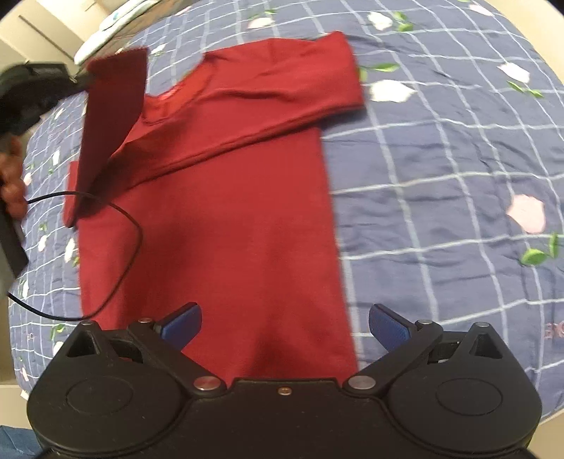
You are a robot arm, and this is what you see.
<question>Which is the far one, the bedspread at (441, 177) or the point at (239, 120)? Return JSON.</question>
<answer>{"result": "point at (239, 120)"}</answer>
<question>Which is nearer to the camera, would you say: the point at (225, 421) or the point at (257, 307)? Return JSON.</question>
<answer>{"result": "point at (225, 421)"}</answer>
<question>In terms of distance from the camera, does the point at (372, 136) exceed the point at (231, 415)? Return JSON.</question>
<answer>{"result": true}</answer>
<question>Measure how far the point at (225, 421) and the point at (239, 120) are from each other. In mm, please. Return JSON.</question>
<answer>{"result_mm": 313}</answer>
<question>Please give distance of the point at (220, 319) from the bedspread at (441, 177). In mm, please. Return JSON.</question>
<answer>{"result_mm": 257}</answer>
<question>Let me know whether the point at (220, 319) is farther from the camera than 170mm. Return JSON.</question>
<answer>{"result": true}</answer>
